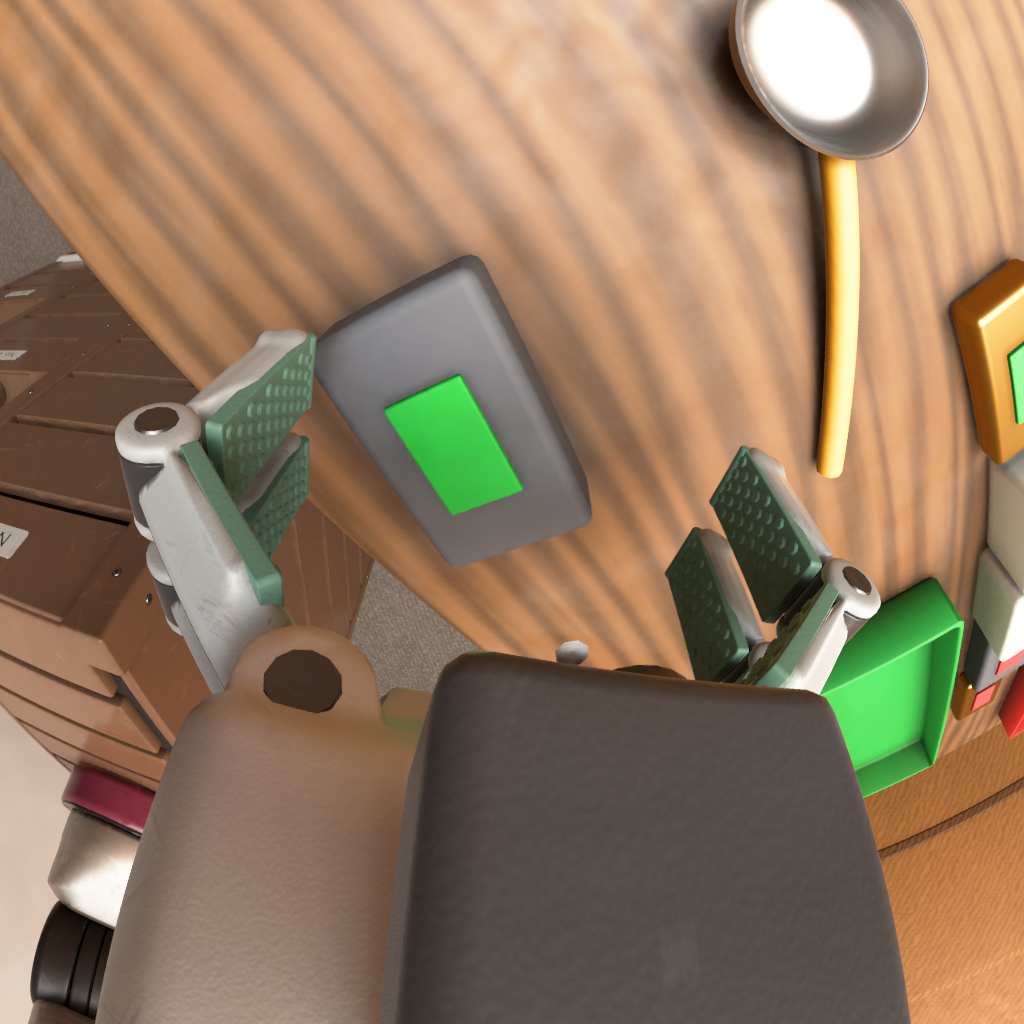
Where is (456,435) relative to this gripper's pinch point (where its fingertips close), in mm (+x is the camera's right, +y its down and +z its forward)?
(-18, -12, 20)

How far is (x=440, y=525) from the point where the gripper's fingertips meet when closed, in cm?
5.6

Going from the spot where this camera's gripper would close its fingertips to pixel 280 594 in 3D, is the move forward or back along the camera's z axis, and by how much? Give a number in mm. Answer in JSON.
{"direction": "back", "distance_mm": 75}

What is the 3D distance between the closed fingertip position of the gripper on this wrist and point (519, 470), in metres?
0.031

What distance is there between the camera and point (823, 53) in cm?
9.1

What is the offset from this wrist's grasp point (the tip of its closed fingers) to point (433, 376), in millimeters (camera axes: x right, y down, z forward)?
(-24, -28, 11)

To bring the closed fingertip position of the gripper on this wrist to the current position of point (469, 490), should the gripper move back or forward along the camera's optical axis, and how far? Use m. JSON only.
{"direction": "forward", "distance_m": 0.033}

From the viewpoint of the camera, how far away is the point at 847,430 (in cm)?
17.1

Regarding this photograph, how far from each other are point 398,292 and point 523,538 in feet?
0.311

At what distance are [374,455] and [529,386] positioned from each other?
56 mm

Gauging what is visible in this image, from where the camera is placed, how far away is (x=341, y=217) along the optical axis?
0.141 metres

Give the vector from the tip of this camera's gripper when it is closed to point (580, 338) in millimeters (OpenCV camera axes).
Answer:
(22, -47, 32)

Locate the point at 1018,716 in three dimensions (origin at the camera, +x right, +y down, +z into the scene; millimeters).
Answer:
(558, 225, 335)

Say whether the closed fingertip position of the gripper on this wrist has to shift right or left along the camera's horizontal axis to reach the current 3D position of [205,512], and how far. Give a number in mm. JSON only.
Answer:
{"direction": "left", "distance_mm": 43}

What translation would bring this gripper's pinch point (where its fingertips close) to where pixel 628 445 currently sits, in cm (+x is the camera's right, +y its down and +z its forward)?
(4.4, -1.4, 5.8)

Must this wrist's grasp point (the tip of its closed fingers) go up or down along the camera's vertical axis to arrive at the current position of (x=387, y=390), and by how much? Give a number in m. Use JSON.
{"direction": "up", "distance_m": 0.025}

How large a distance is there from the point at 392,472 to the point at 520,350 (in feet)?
0.190

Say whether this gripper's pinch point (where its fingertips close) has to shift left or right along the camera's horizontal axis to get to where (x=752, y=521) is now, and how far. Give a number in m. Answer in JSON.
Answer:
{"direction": "right", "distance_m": 0.058}

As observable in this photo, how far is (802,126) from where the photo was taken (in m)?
0.106

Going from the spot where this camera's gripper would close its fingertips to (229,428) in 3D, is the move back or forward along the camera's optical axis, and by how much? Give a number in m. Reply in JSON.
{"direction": "back", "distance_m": 0.056}
